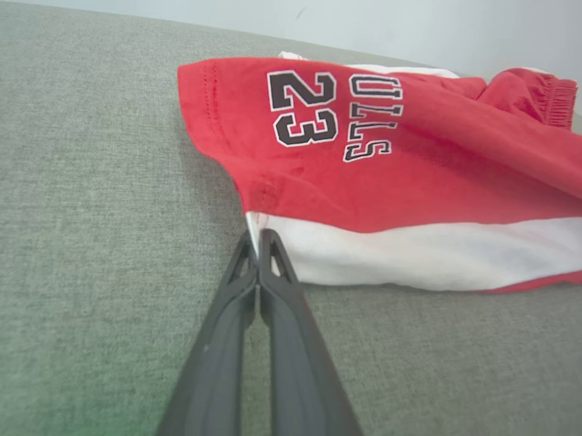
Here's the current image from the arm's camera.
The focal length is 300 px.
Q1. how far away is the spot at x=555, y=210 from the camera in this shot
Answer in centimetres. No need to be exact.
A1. ~19 cm.

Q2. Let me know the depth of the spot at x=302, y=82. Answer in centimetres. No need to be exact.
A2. ~15 cm.

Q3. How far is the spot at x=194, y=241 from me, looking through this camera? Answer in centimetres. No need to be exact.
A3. ~12 cm.

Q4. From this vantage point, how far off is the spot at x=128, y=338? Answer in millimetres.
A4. ~91 mm.

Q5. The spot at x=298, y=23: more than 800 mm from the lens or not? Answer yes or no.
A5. No.

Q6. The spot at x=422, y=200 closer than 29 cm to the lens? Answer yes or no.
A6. Yes.

